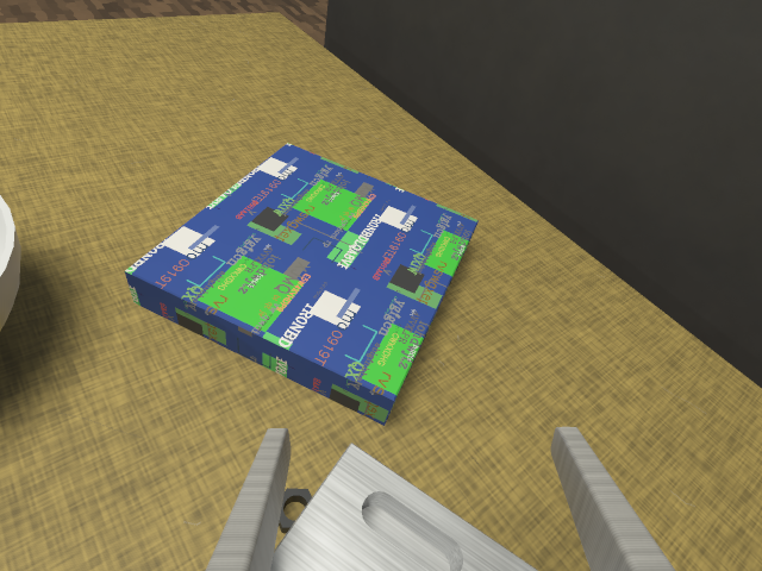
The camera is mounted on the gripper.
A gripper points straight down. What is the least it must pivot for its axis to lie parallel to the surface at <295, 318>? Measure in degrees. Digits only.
90
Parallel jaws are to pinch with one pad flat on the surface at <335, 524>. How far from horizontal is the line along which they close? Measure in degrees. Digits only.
90
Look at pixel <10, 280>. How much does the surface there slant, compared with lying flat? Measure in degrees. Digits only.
80
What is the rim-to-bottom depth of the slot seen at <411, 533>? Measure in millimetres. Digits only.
14
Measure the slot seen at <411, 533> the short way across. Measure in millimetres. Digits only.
12
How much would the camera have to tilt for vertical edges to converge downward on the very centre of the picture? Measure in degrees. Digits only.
44
